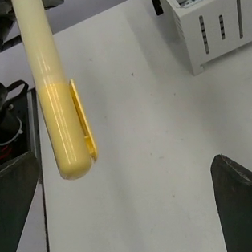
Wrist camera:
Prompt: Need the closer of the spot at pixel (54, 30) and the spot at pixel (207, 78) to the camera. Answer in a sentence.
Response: Looking at the spot at pixel (54, 30) and the spot at pixel (207, 78), the camera sits closer to the spot at pixel (207, 78).

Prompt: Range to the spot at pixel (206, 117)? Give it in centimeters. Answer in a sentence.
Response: Seen from the camera, the spot at pixel (206, 117) lies at a depth of 50.1cm.

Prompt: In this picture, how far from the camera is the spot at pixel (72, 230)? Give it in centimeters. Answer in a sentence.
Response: Seen from the camera, the spot at pixel (72, 230) lies at a depth of 47.2cm.

